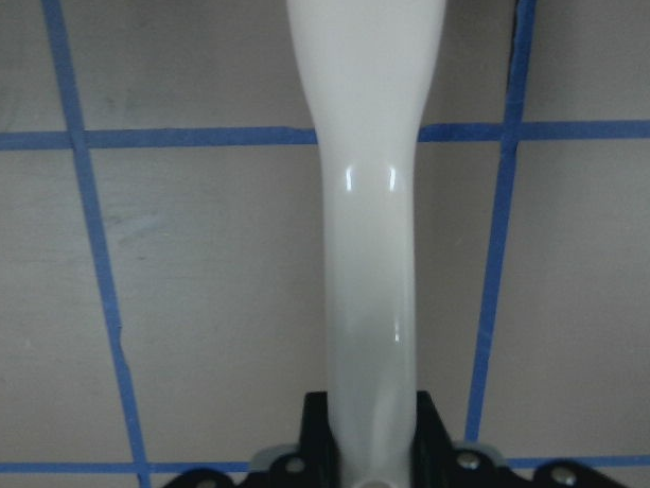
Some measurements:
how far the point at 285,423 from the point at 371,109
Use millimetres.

278mm

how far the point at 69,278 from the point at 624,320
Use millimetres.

349mm

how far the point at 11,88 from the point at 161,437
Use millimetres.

244mm

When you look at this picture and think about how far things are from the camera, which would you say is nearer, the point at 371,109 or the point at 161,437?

the point at 371,109

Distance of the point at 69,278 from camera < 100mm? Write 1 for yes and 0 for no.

0

